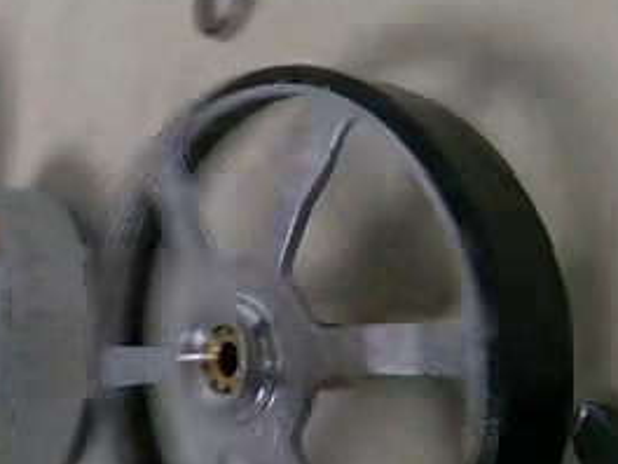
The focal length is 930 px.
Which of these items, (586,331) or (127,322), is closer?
(586,331)

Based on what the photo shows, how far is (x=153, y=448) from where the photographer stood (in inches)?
6.26

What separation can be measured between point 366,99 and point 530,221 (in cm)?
2.3

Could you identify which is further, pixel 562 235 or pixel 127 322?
pixel 127 322

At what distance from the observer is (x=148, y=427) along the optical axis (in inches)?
6.28

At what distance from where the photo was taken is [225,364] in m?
0.12

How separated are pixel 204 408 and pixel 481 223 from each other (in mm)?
47

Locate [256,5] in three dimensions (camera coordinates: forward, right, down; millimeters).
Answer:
(170, -10, -41)

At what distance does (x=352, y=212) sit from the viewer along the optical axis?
0.449ft

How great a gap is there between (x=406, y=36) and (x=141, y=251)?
2.23 inches

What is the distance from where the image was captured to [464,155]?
0.11 meters

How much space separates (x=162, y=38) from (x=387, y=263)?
0.09 meters

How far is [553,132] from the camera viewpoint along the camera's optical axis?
117 mm

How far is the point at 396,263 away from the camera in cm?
12.8

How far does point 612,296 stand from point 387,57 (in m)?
0.05

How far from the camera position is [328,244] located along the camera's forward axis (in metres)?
0.14

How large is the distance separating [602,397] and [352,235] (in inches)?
1.71

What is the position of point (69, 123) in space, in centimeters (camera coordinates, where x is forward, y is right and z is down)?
(23.6, -6.2, -2.9)

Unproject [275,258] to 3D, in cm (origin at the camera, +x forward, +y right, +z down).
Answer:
(12.5, -0.5, 0.4)

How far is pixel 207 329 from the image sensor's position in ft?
0.40
